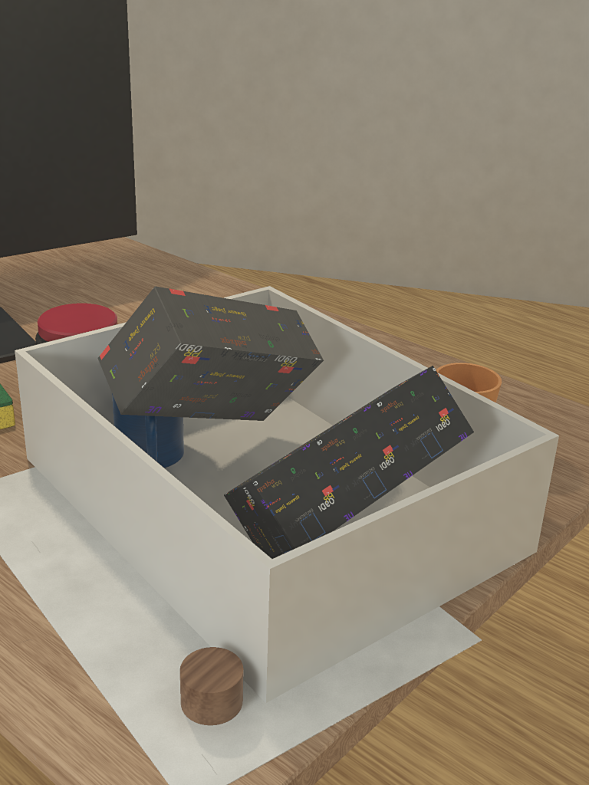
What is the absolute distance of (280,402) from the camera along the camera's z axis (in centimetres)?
93.5

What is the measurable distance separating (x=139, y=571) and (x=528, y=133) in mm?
2647

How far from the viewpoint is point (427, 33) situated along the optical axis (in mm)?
3012

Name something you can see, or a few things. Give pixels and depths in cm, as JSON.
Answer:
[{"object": "cylinder", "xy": [211, 685], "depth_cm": 64.7}]

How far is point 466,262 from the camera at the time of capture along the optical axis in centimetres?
332.3

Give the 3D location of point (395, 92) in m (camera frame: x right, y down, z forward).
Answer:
(0.331, -0.986, 3.115)

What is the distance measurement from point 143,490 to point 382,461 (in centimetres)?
19.0

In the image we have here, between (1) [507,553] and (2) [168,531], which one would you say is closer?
(2) [168,531]

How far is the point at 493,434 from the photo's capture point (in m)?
0.836

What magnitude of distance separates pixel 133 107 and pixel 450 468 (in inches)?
108.52

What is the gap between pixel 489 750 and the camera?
1570 millimetres

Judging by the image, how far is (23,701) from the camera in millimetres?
669

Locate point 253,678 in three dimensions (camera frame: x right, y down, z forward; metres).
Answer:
(-0.029, 0.206, 0.681)

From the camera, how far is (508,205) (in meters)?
3.201

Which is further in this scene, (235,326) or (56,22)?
(56,22)

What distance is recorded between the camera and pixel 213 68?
3.208 meters

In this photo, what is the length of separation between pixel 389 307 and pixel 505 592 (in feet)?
8.096

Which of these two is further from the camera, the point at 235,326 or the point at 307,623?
the point at 235,326
